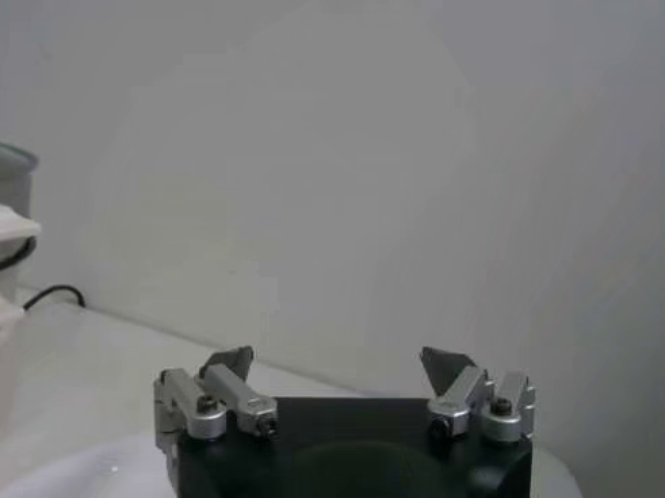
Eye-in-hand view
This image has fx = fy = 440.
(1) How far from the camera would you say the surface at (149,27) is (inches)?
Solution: ~21 inches
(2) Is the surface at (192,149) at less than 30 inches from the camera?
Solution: yes
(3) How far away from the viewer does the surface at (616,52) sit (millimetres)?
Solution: ~414 millimetres
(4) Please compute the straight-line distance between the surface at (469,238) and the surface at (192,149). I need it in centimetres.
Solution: ~34 centimetres
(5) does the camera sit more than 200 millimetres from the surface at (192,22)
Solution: yes
